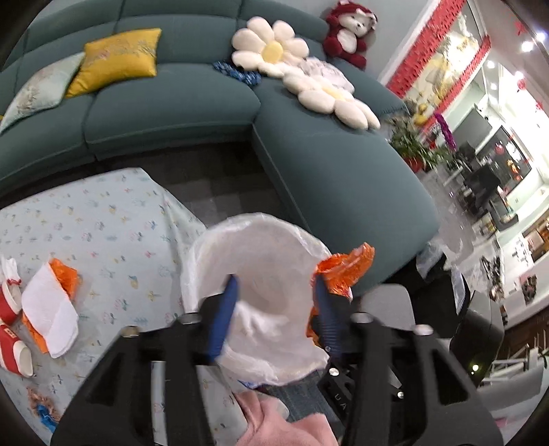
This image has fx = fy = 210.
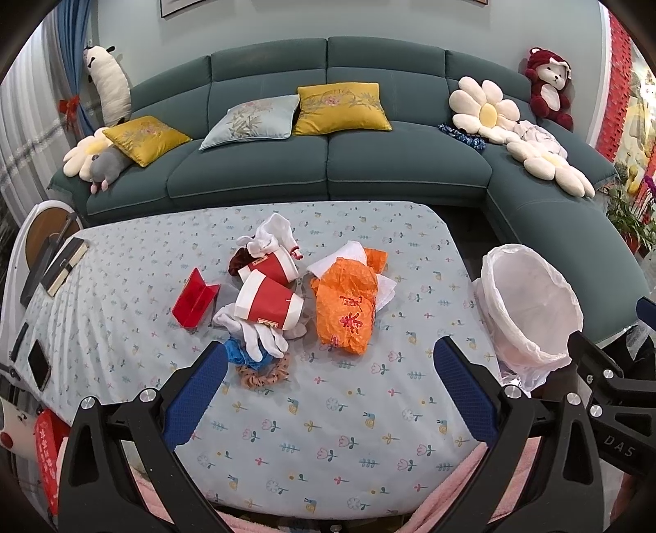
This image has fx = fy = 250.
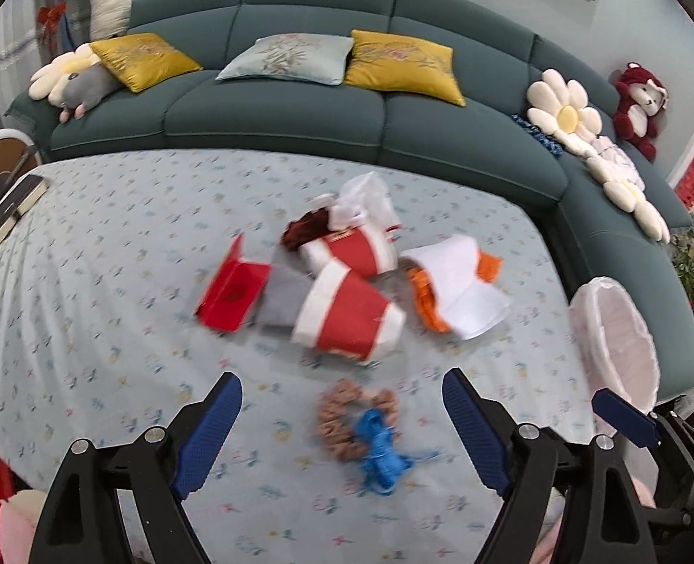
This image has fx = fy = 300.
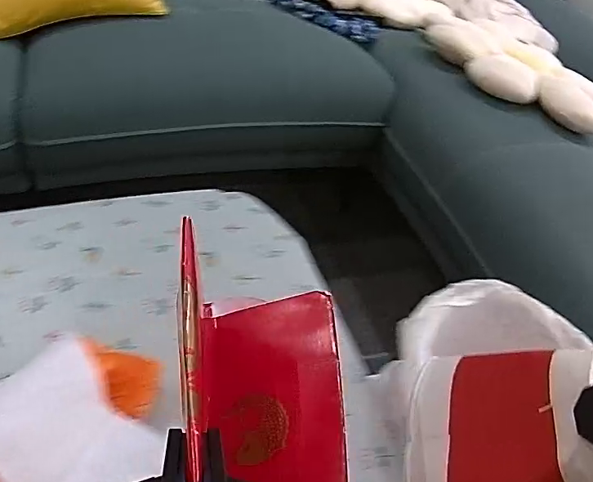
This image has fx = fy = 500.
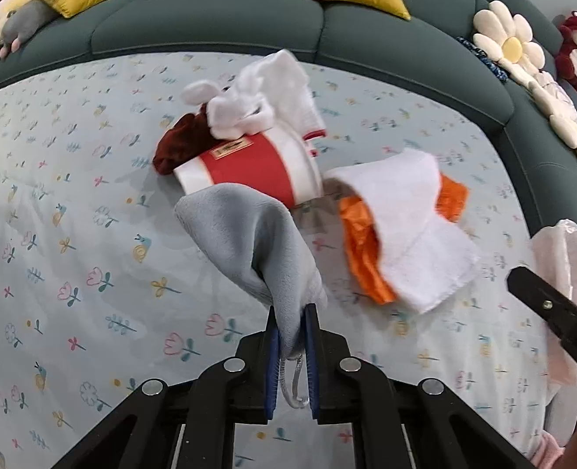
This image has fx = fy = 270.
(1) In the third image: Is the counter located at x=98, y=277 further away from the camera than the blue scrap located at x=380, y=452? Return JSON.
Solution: {"result": true}
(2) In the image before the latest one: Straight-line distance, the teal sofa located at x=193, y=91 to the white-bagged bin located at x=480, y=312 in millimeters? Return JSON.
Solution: {"result_mm": 585}
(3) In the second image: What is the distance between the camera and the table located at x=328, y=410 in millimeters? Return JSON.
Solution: {"result_mm": 279}
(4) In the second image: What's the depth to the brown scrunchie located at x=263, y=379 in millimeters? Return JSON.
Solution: {"result_mm": 291}
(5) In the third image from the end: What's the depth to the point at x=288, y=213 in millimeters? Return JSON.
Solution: {"result_mm": 385}
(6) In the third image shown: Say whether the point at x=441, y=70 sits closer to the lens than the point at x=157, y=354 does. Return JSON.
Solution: {"result": false}
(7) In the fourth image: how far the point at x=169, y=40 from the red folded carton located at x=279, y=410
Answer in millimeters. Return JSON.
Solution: {"result_mm": 839}
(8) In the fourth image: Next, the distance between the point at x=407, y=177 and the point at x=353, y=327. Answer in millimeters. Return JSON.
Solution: {"result_mm": 313}
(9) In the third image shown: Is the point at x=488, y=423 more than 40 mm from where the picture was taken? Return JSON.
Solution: {"result": true}
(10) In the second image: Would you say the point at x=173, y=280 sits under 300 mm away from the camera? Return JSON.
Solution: {"result": false}
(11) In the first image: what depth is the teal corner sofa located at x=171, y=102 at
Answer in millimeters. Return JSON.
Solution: {"result_mm": 587}
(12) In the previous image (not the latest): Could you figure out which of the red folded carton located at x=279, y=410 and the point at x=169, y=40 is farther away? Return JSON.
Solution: {"result": "point at x=169, y=40"}
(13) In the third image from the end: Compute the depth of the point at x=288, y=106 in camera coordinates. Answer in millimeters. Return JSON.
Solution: {"result_mm": 741}
